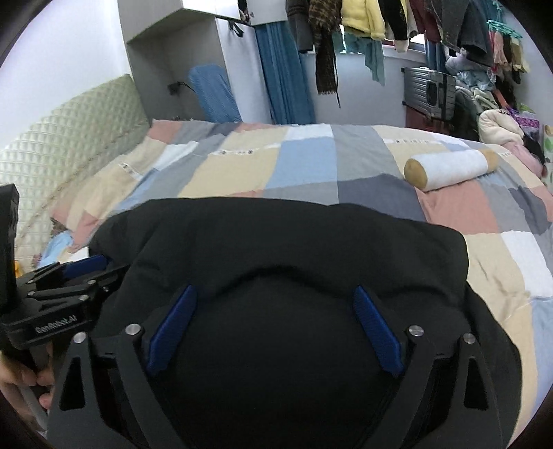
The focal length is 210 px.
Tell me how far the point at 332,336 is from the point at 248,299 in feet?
0.191

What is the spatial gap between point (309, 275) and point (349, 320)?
1.64 inches

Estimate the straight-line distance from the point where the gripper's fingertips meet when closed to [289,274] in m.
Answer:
0.018

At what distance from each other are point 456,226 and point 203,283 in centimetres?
40.2

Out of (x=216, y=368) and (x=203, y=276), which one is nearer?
(x=216, y=368)

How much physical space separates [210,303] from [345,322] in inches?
3.45

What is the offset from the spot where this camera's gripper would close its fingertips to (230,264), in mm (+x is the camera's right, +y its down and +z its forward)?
(-33, -9, 23)

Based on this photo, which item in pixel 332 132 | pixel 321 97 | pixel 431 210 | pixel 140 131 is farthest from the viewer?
pixel 321 97

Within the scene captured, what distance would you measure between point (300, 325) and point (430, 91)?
1.819 meters

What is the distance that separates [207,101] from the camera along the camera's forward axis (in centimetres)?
91.0

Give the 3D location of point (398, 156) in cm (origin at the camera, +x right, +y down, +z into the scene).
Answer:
(33.3, -18.9, 47.7)

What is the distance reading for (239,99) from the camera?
1296 mm

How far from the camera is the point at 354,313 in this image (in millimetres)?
118

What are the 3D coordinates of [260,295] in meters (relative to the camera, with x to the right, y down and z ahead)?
(-0.009, 0.044, 0.134)

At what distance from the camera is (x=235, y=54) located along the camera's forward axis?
1.105 metres

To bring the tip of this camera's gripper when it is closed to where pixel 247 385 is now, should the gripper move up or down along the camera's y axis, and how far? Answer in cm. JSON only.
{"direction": "down", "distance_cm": 4.3}

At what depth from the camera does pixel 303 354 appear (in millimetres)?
99

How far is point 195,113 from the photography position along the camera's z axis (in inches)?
51.96

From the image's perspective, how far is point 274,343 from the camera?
0.105 m

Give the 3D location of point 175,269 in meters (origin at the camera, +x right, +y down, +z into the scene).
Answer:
(-0.079, 0.034, 0.157)

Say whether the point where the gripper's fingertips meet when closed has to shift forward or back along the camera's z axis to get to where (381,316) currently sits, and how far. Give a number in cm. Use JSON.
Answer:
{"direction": "back", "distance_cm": 4.0}

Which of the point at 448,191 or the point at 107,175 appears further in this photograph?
the point at 107,175

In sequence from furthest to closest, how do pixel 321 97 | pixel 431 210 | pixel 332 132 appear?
pixel 321 97
pixel 332 132
pixel 431 210

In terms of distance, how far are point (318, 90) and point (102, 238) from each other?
1371mm

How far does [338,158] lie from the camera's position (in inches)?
20.20

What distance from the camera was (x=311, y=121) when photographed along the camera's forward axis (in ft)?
6.268
